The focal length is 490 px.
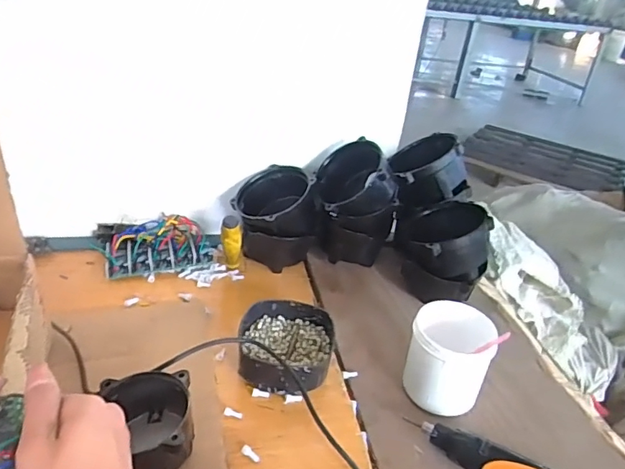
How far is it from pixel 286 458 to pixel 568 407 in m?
0.372

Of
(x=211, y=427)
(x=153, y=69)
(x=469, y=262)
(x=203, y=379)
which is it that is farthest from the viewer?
(x=153, y=69)

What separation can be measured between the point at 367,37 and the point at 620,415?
1.379 m

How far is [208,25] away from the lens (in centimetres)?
82.1

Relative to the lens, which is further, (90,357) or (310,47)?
(310,47)

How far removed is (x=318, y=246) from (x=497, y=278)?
34.3 cm

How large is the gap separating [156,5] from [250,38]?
157 mm

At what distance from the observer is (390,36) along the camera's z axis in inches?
32.40

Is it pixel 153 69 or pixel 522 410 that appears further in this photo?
pixel 153 69

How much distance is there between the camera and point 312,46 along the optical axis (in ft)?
2.788

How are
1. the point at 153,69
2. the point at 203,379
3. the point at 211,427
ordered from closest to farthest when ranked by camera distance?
the point at 211,427 < the point at 203,379 < the point at 153,69

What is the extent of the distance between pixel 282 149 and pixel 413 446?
0.542m

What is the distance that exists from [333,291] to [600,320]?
1257mm

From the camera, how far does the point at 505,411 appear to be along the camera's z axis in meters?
0.620

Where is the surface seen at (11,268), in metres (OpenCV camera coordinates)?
(-0.344, 0.039, 0.565)

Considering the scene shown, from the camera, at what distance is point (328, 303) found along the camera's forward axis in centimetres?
78.2

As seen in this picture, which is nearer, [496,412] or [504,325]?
[496,412]

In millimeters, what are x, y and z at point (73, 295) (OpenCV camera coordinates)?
(-344, 88, 712)

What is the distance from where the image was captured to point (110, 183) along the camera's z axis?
85.2 centimetres

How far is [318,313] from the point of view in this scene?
2.211 ft

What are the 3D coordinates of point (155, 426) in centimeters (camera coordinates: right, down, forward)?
(-17.0, 20.7, 53.4)

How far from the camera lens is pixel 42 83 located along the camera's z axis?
771 mm

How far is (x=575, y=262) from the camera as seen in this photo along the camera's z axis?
1.498m
